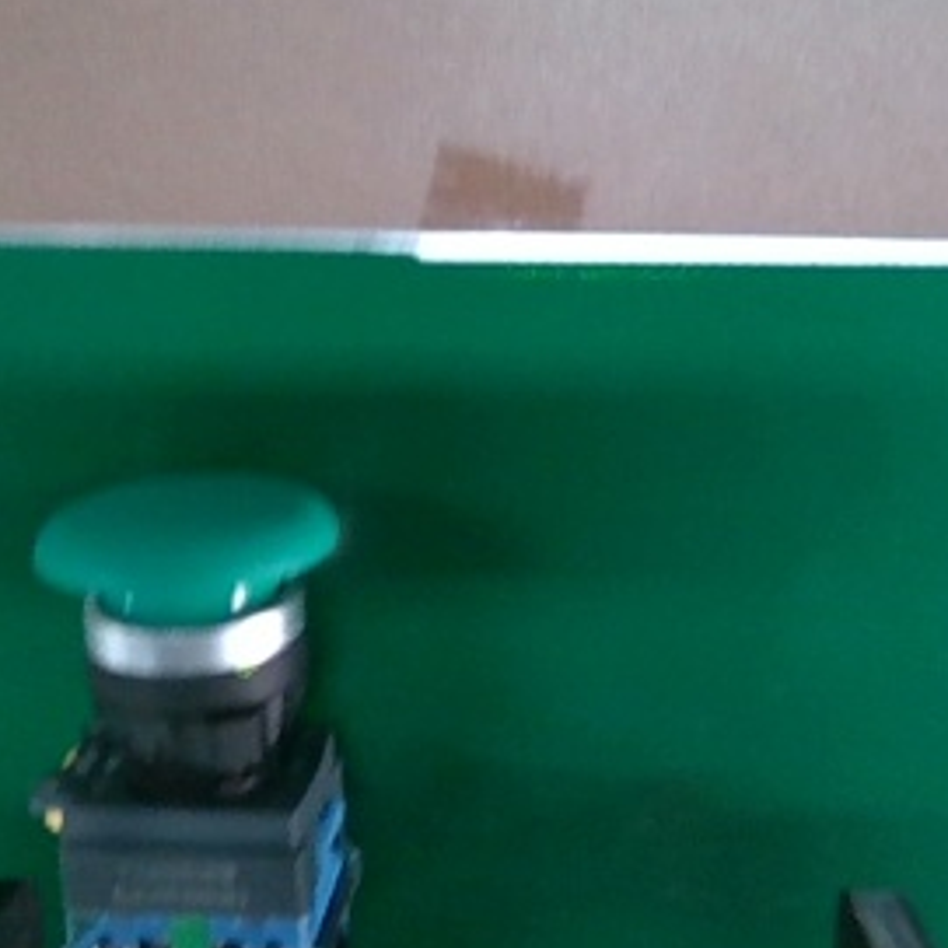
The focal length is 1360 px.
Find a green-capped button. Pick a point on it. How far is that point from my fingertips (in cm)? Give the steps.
Where the fingertips would meet: pixel (451, 925), depth: about 16.4 cm
Green-capped button: pixel (187, 547), depth: about 17.4 cm
Ahead = object depth - fingertip depth = 17.4 - 16.4 = 1.0 cm
Right of the fingertips: about -3.5 cm
Down from the fingertips: about -4.5 cm
Total distance = sqrt(ahead^2 + right^2 + down^2) = sqrt(1.0^2 + (-3.5)^2 + (-4.5)^2) = 5.8 cm
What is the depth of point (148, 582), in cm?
16.9
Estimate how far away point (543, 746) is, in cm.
19.6
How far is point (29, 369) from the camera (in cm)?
19.0
